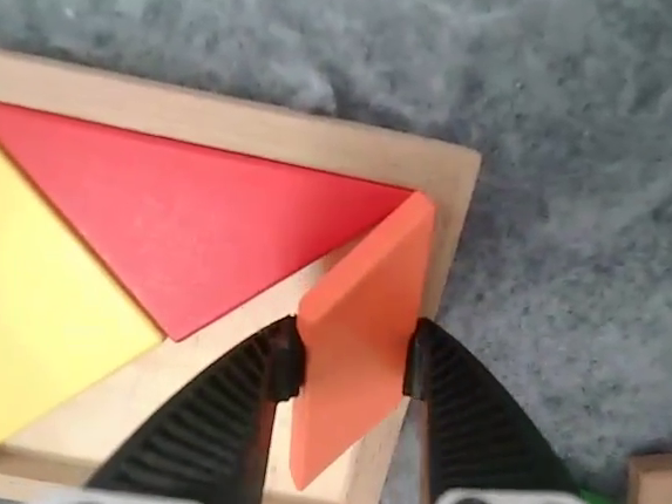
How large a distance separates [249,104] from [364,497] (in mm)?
111

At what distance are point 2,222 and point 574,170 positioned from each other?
131 mm

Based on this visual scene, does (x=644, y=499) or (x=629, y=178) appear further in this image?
(x=644, y=499)

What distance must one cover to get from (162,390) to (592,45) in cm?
13.6

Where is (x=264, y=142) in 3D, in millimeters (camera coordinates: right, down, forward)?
(-15, -24, 114)

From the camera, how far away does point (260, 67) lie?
117 millimetres

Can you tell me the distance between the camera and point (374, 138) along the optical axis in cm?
11.3

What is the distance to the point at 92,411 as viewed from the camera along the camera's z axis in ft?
0.50

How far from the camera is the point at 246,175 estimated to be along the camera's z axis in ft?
0.38

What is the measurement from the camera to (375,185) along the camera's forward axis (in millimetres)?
115

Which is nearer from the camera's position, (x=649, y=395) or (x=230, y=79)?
(x=230, y=79)

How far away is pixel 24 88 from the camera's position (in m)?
0.11

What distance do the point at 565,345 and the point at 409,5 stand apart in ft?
0.30

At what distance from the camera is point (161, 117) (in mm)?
113

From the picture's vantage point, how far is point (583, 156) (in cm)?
12.0

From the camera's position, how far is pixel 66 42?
117mm

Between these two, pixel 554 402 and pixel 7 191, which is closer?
pixel 7 191

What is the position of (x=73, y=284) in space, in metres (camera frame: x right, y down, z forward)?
(-0.062, 0.008, 0.127)

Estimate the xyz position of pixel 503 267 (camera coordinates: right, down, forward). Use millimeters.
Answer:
(42, 4, 132)

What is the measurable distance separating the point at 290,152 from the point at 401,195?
0.03 meters
